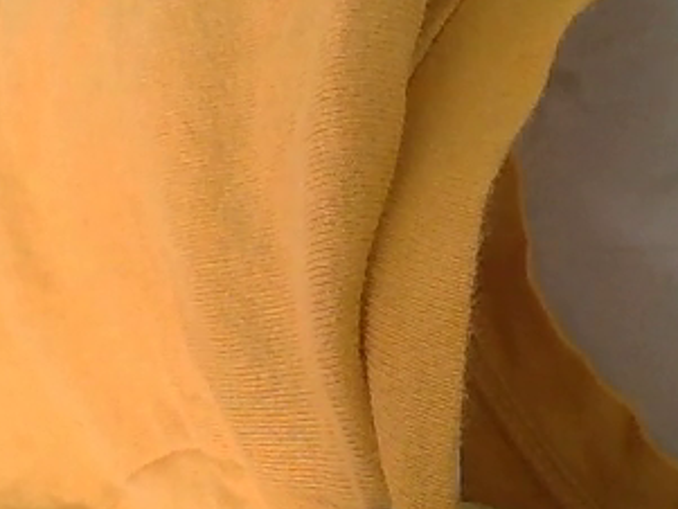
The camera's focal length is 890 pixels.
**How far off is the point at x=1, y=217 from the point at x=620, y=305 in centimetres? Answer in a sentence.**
In the real scene, the point at x=620, y=305 and the point at x=1, y=217 are separated by 14 cm, point to point.

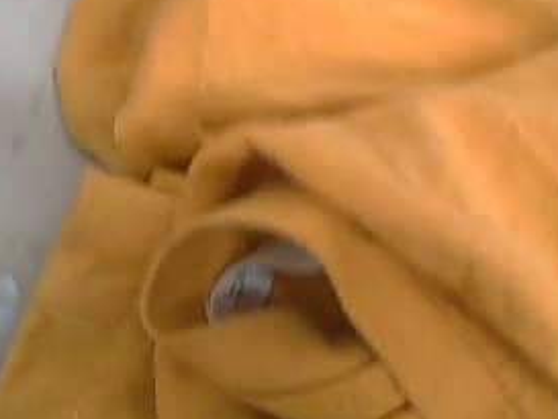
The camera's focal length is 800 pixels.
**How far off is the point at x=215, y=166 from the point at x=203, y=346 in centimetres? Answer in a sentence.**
In the real scene, the point at x=203, y=346 and the point at x=215, y=166 are separated by 3 cm, point to point.

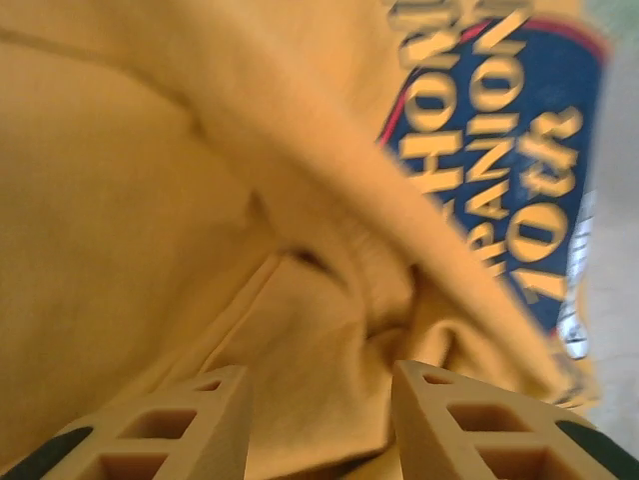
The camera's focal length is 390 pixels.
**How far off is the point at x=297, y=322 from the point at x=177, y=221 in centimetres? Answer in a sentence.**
In the real scene, the point at x=177, y=221 and the point at x=297, y=322 are separated by 5 cm, point to point.

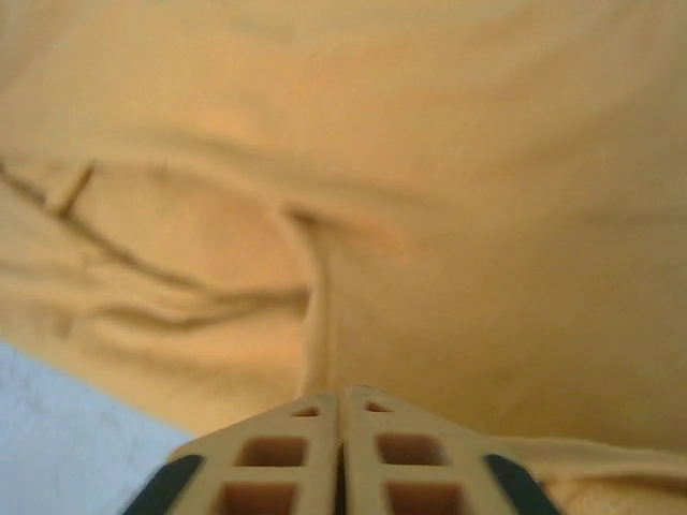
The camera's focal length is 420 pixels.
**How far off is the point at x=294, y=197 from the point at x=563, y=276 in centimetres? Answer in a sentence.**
In the real scene, the point at x=563, y=276 and the point at x=294, y=197 are separated by 12 cm, point to point.

